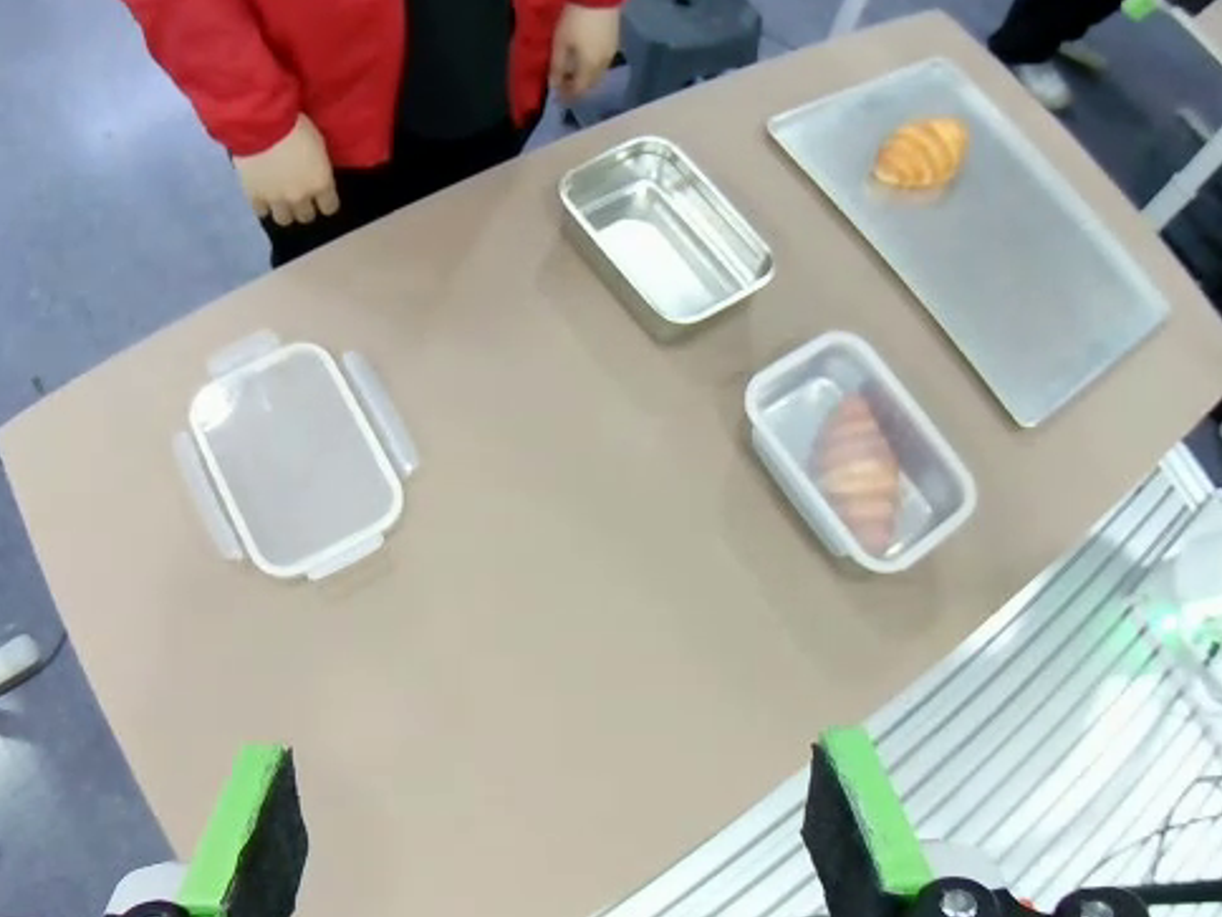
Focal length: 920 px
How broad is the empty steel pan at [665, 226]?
0.18 m
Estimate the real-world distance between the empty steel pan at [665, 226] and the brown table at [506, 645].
0.42 m
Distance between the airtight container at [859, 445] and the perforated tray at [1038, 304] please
0.32 m
